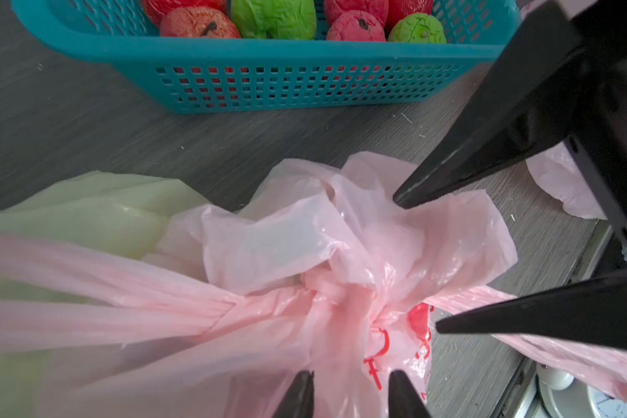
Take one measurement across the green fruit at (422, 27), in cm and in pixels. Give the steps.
Real size ≈ 4.9 cm
Endpoints: (393, 27), (442, 28)
Apparent size = √((442 − 393)² + (28 − 27)²) = 49 px
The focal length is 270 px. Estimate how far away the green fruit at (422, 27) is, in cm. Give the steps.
Depth = focal length × real size ÷ apparent size = 270 × 4.9 ÷ 49 = 27.0 cm
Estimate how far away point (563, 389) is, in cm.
26.3
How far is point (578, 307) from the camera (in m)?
0.074
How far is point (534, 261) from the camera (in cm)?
32.4
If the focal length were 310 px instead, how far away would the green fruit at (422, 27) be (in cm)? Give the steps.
Depth = focal length × real size ÷ apparent size = 310 × 4.9 ÷ 49 = 31.0 cm
